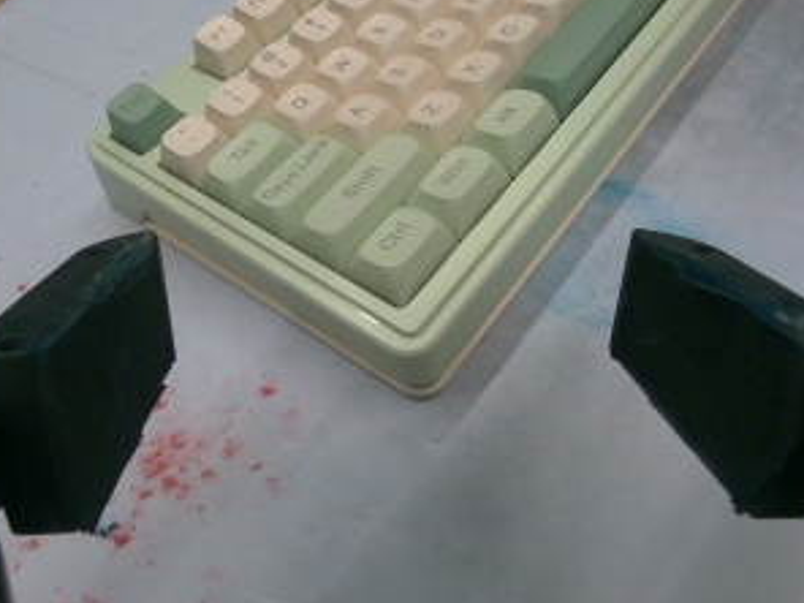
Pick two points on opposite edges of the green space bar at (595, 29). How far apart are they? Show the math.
Physical span ≈ 1.8 cm
Opposite edges: (575, 11), (620, 50)
Apparent span = √((620 − 575)² + (50 − 11)²) = 60 px
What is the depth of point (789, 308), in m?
0.07
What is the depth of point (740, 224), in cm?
15.0
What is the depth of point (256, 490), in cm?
14.3
